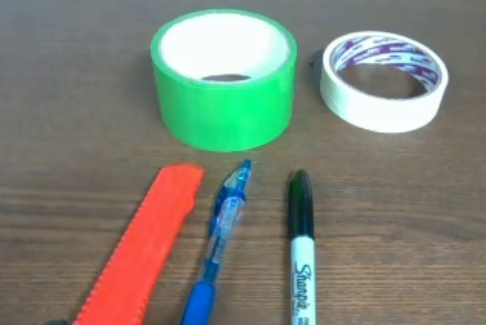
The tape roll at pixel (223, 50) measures 8.2 centimeters across.
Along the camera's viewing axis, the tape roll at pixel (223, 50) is 35.8 centimeters out.
